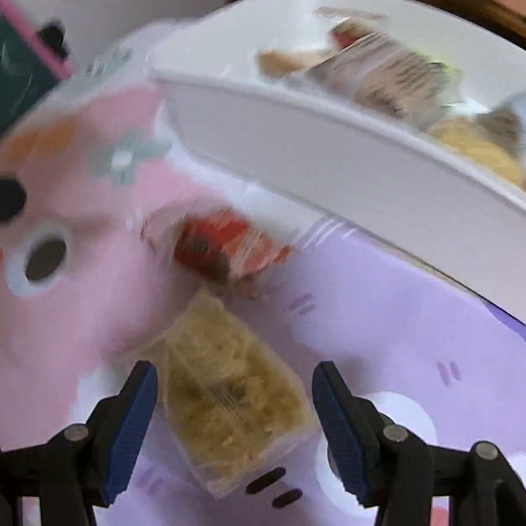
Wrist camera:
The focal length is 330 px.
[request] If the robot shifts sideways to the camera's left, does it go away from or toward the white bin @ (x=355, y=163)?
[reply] away from
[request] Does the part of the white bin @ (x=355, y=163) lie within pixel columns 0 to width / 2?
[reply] no
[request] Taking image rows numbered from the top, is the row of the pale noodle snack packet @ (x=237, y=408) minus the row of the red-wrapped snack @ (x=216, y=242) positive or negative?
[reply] positive
